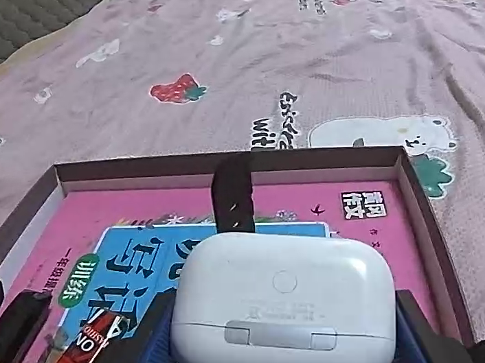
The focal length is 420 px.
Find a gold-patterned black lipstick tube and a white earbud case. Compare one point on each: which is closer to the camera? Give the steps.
Gold-patterned black lipstick tube: pixel (5, 350), depth ~ 19.0 cm
White earbud case: pixel (283, 305), depth ~ 10.1 cm
Compare the depths: 10.1 < 19.0
Answer: white earbud case
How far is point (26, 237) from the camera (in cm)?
28.9
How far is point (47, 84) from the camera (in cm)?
55.7
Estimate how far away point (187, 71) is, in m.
0.552
